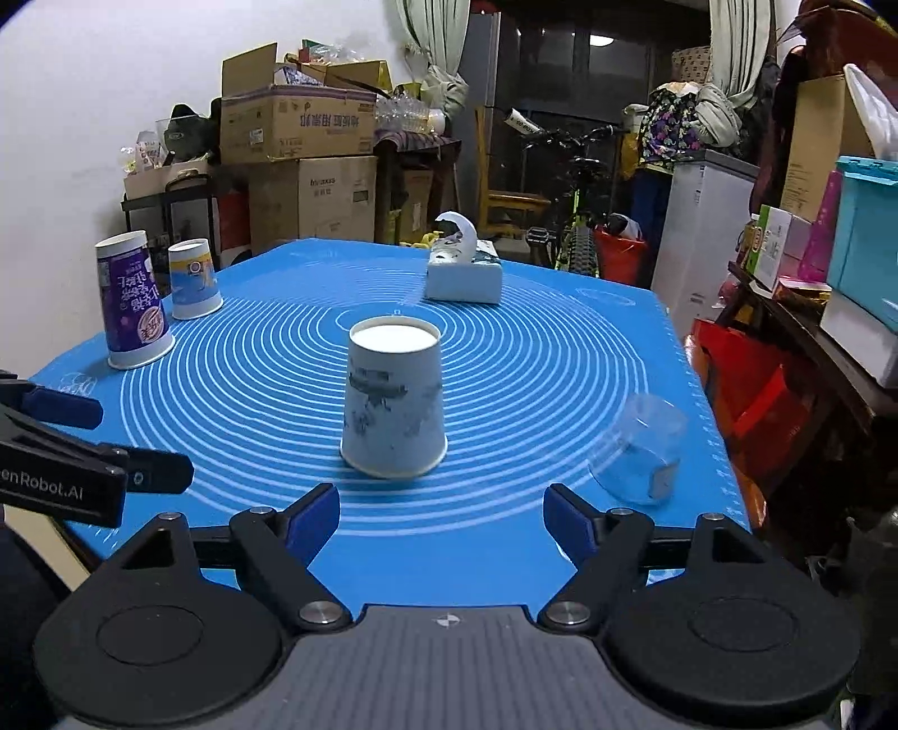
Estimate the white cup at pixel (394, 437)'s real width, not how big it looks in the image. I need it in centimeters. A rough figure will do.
6 cm
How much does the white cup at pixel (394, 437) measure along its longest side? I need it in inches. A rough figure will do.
4 in
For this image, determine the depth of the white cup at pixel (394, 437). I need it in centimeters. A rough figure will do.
24 cm
